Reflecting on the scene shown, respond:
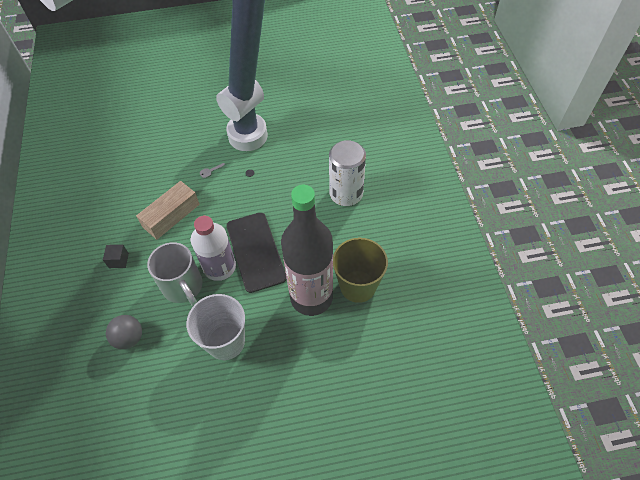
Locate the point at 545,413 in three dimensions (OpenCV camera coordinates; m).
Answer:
(0.349, 0.269, 0.837)

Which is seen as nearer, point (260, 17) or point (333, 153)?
point (260, 17)

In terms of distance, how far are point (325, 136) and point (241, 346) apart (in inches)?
19.46

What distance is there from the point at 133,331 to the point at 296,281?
282 mm

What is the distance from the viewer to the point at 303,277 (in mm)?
812

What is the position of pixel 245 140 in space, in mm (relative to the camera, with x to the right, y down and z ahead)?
(-152, -203, 1101)

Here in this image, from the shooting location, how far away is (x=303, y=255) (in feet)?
2.512

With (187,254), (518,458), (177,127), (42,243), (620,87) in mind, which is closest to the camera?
(518,458)

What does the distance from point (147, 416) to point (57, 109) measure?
2.435 ft

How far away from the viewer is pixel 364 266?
0.957 m

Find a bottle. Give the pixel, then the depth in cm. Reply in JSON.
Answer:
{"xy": [308, 256], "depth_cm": 76.6}

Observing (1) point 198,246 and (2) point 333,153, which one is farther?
(2) point 333,153

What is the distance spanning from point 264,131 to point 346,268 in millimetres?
357

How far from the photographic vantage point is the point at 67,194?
1082mm

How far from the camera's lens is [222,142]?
1.144 meters

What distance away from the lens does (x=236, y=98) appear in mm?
1016

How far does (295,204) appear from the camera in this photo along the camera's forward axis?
69.5 cm

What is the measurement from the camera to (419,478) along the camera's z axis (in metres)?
0.793

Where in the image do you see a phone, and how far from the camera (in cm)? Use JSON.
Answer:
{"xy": [256, 252], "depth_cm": 99.1}
